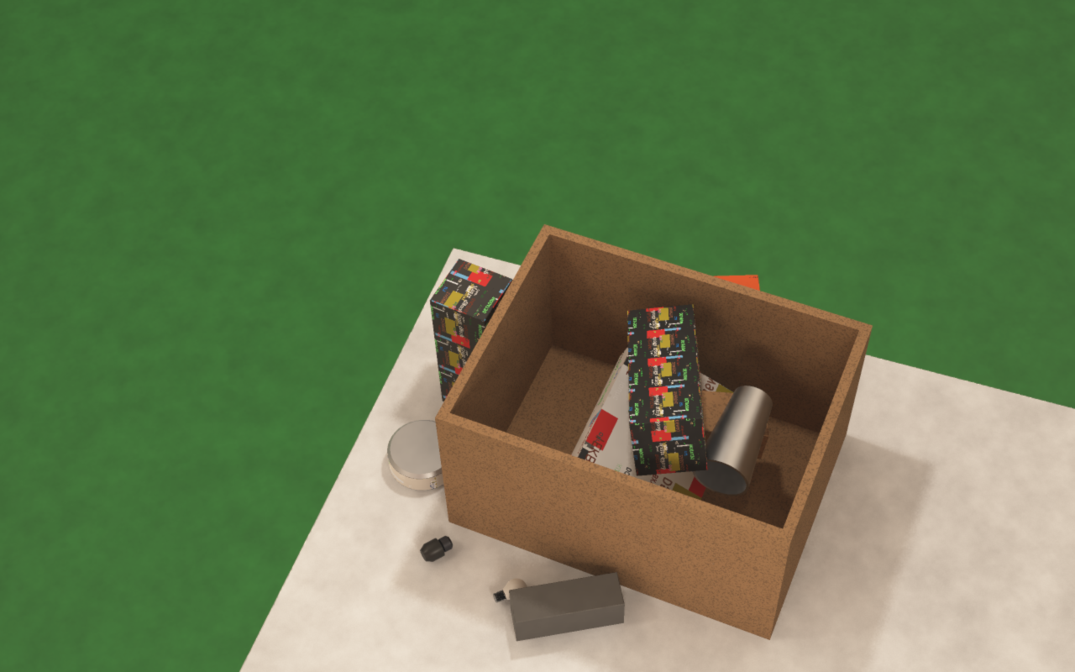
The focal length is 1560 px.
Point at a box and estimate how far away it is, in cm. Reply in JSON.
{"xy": [665, 391], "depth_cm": 167.6}
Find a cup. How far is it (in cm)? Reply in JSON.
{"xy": [736, 442], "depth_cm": 170.7}
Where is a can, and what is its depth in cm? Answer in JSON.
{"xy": [416, 455], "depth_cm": 187.2}
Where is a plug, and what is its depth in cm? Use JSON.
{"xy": [436, 548], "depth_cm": 180.9}
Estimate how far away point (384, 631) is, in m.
1.77
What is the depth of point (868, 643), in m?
1.75
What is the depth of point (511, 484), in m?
1.72
